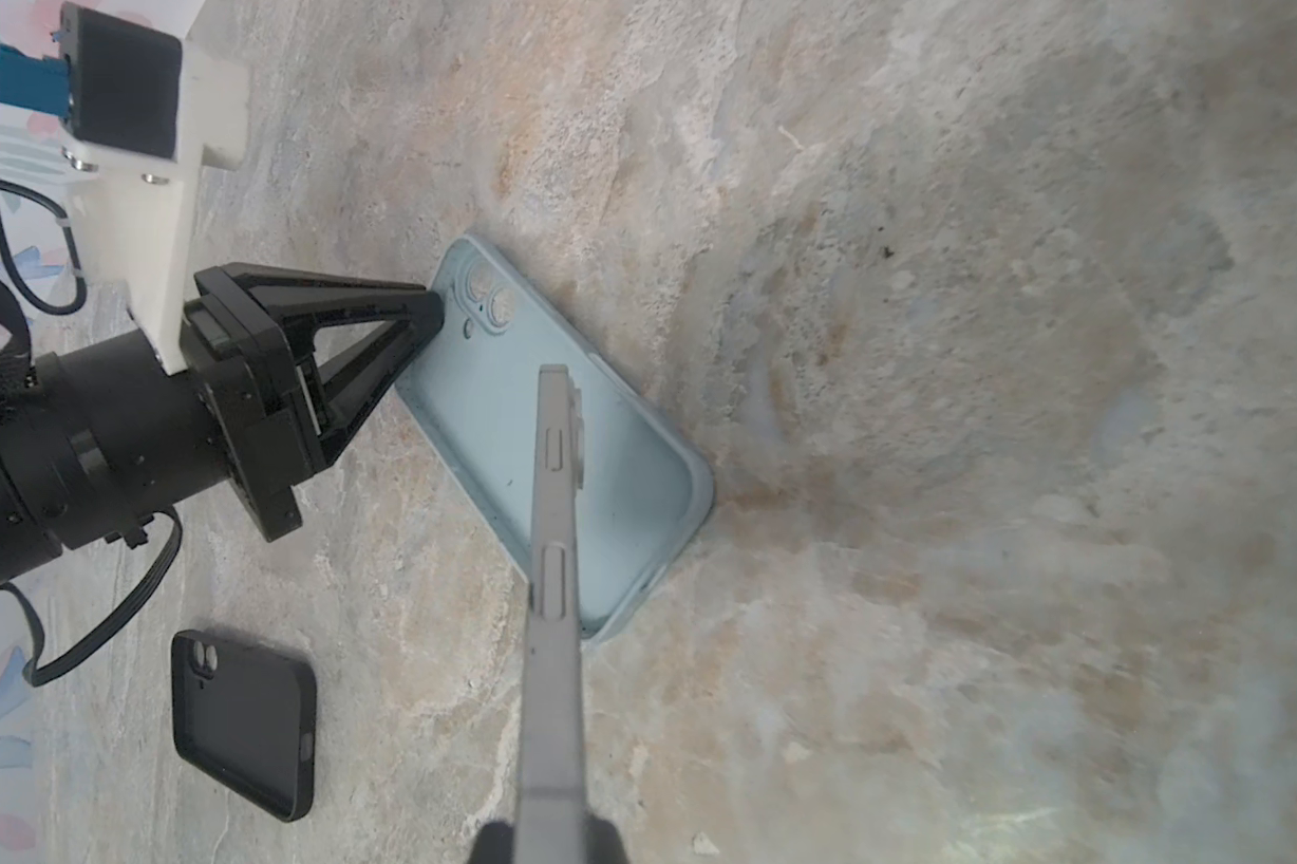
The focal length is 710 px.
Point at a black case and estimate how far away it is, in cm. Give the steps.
Pixel: (244, 721)
Opposite edges: (239, 795), (245, 638)
Size in the image = sqrt((245 - 239)**2 + (795 - 638)**2) = 157 px
Physical size ~ 8.4 cm
Distance = focal length * physical size / size in the image = 710 * 8.4 / 157 = 38.0 cm
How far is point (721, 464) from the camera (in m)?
0.217
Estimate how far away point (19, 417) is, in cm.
21.3
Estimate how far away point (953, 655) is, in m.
0.173
